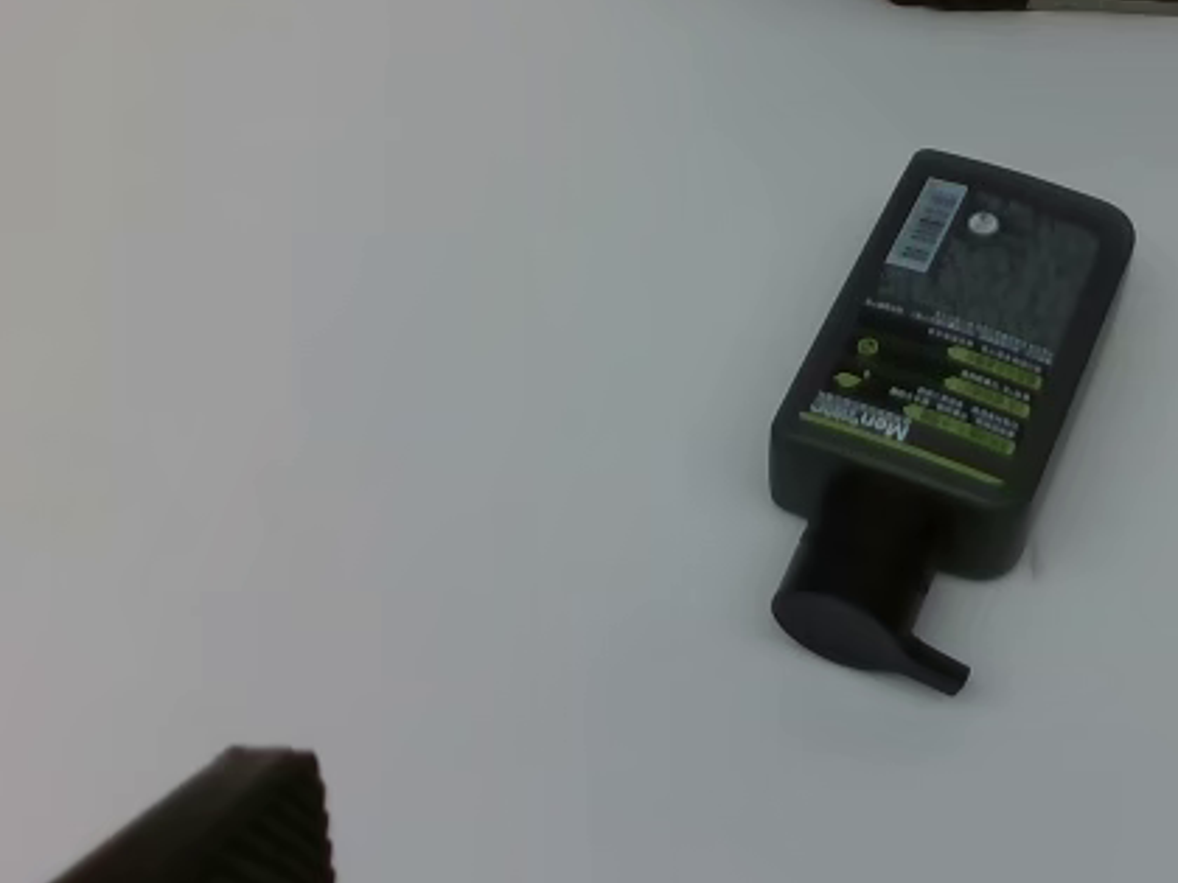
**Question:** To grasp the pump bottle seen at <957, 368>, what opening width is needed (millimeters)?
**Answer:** Close to 65 mm.

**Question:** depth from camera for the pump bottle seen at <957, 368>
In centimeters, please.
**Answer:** It's roughly 41.5 cm from the lens.

